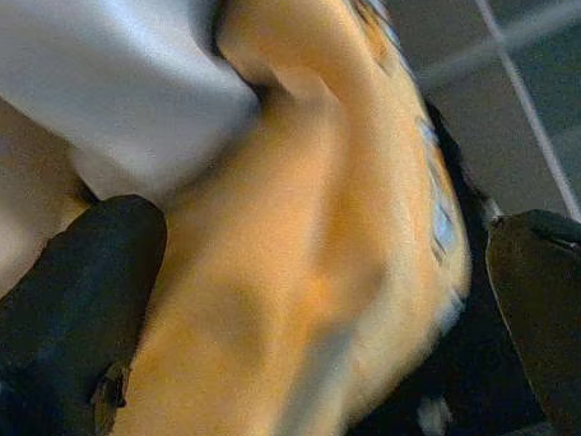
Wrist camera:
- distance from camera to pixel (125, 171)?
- 0.105 m.
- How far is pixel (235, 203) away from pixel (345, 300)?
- 0.034 m.
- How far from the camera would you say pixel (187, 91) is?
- 0.095 m.
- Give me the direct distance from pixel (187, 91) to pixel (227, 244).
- 0.030 m.
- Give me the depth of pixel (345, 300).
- 0.117 m.
